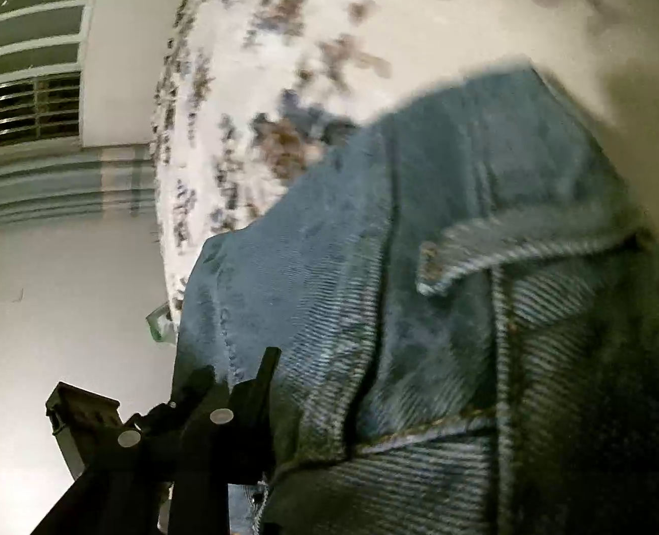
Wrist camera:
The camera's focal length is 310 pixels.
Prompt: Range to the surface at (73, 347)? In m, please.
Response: 1.481 metres.

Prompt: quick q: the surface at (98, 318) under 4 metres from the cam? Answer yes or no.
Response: Yes.

